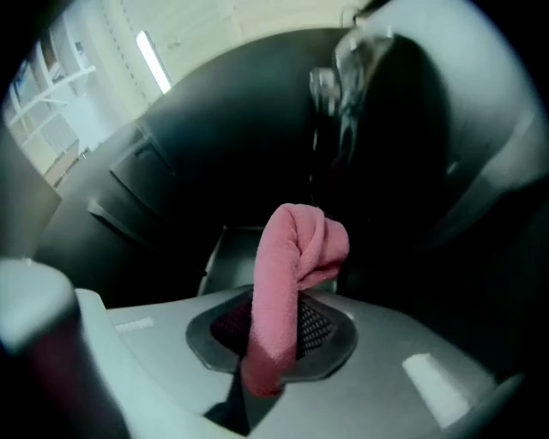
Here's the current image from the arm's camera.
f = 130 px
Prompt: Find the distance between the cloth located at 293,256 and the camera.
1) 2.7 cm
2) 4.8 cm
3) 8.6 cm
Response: 3

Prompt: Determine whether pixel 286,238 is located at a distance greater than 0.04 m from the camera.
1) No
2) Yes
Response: 2

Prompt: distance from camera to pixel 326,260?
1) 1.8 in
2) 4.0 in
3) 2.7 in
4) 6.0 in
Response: 2

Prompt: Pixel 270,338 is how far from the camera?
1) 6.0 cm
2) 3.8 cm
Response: 1

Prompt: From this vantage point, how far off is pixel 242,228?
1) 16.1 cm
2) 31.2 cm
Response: 2

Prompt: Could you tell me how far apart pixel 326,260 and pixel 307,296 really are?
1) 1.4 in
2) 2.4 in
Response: 1

